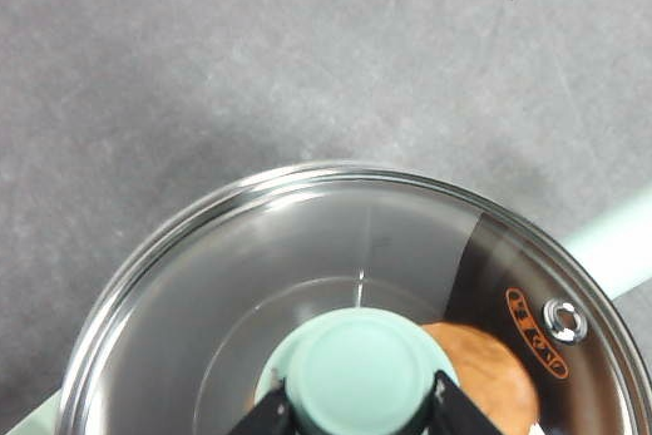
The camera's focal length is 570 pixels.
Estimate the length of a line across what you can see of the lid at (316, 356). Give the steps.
Actual span ≈ 15.9 cm
Edges: (73, 356), (640, 358)
Span in pixels = √((640 − 73)² + (358 − 356)²) = 567 px
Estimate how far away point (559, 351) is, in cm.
16.9
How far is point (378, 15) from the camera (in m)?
0.383
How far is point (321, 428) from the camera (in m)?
0.108
